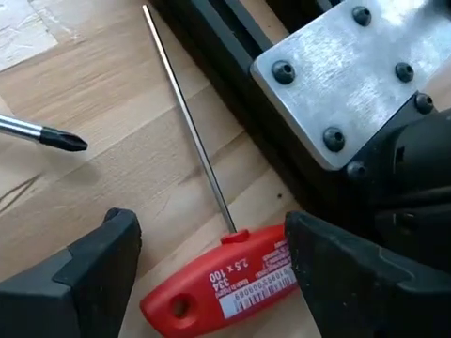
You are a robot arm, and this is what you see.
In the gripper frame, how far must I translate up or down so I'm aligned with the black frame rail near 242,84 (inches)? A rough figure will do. 2in up
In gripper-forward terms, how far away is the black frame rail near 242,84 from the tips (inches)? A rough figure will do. 1in
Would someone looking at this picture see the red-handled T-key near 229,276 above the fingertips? No
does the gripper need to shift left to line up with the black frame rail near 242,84 No
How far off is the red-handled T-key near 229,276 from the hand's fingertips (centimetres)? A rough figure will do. 2cm
